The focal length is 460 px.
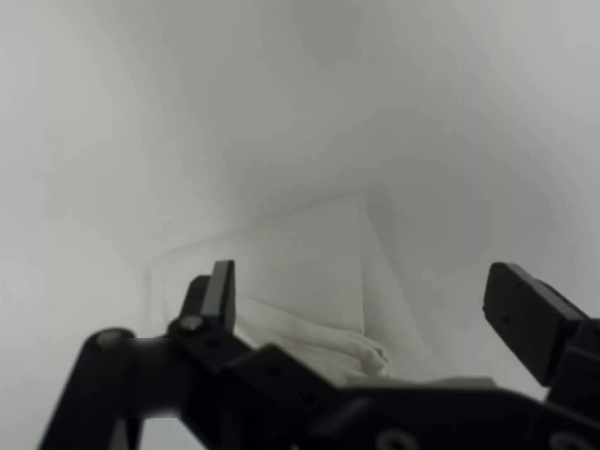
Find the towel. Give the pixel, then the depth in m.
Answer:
[304,262], 0.339 m

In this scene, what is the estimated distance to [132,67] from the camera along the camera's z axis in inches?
12.43

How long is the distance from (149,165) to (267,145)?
0.088m

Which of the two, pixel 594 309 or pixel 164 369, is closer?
pixel 164 369

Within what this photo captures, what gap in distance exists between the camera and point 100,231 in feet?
1.119

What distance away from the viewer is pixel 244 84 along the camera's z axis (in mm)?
315

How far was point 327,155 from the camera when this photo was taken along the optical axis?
322mm

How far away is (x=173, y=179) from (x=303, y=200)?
0.096 meters

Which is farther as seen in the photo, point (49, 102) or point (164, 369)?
point (49, 102)

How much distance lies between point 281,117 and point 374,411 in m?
0.263

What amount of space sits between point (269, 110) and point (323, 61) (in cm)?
4.8

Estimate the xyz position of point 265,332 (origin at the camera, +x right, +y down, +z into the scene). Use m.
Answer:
(-0.026, 0.081, 0.344)

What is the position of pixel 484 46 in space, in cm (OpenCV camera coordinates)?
(11.8, -11.5, 30.4)

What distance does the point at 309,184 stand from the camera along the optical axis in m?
0.327

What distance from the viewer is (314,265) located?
0.339 m

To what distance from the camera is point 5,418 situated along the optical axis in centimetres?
38.2

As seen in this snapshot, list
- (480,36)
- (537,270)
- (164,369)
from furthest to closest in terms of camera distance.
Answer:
1. (537,270)
2. (480,36)
3. (164,369)

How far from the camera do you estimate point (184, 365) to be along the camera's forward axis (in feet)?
0.354
